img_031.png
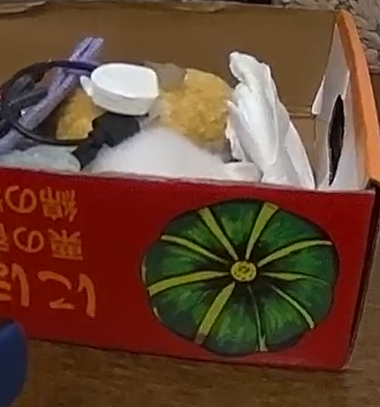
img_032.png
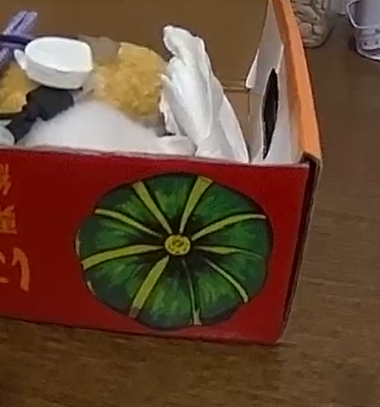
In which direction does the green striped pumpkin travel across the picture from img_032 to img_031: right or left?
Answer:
right
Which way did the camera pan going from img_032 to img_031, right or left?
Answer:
left
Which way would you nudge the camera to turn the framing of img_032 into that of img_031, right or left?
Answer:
left
